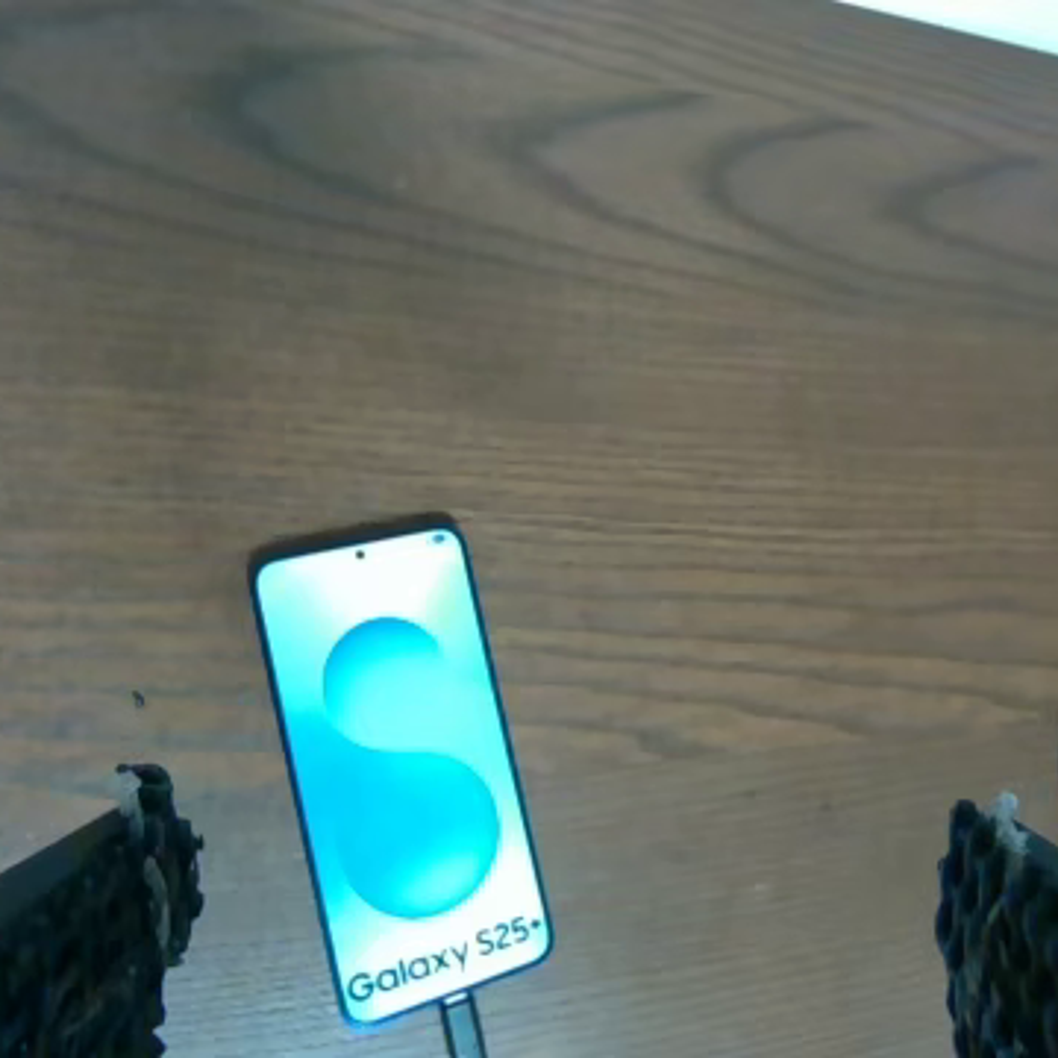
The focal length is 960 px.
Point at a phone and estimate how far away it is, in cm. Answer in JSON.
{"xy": [368, 615], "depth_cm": 32.5}
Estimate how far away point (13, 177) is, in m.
0.314
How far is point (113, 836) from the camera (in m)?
0.089
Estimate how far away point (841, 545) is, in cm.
41.5
